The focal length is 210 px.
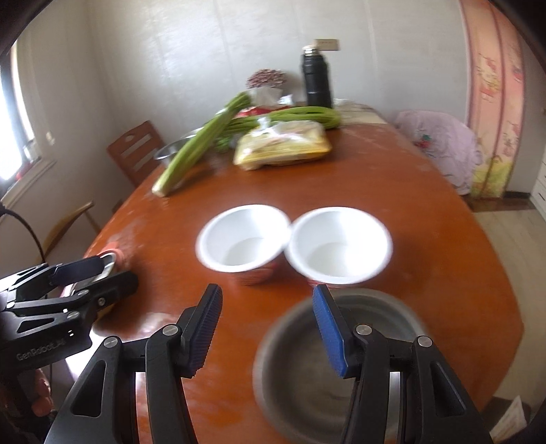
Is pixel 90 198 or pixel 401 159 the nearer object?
pixel 401 159

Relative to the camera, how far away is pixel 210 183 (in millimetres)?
472

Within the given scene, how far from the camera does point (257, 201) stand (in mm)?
383

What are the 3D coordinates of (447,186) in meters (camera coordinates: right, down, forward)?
(0.364, -0.079, 0.330)

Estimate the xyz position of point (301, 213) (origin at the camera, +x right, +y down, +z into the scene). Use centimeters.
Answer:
(4.5, -1.3, 33.8)

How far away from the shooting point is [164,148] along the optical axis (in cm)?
61.0

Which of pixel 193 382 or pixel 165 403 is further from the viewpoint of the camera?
pixel 193 382

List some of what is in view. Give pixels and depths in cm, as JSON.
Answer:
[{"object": "pink-covered chair", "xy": [443, 145], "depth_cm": 89.2}, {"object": "larger bowl", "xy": [297, 365], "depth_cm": 16.2}, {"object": "smaller bowl", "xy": [339, 240], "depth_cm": 26.4}]

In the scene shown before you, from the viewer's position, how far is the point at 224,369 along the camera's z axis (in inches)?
6.87

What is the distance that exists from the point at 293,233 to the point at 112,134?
4.902ft

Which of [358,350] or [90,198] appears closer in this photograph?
[358,350]

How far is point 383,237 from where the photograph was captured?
0.20 metres

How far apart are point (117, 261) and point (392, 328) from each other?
373mm

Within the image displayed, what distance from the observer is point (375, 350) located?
6.1 cm

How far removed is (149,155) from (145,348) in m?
1.38

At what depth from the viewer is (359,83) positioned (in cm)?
93.1

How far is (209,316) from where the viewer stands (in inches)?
3.57

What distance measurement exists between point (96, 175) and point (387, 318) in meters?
1.46
